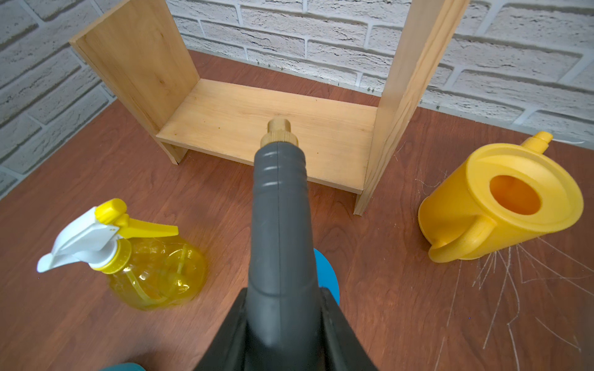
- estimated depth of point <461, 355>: 24.5cm.
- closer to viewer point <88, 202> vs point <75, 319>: Point <75, 319>.
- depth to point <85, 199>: 40.3cm.
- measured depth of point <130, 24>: 27.9cm.
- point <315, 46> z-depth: 48.3cm.
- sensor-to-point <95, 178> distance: 42.4cm.
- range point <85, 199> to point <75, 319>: 20.3cm.
